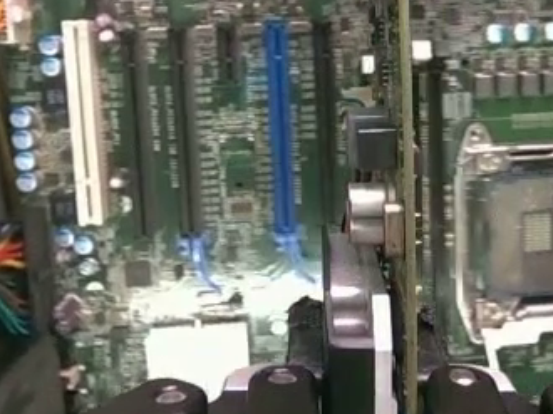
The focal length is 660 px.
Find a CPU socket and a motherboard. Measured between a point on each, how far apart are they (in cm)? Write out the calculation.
CPU socket: at (538, 260), depth ~ 30.3 cm
Motherboard: at (191, 67), depth ~ 28.5 cm
Offset across the image ~ 17.8 cm
Depth offset = 30.3 - 28.5 = 1.8 cm
Distance = sqrt(offset across the image**2 + depth offset**2) = sqrt(17.8**2 + 1.8**2) = 17.9 cm
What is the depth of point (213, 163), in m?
0.289
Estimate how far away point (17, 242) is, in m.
0.265
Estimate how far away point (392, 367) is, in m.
0.114
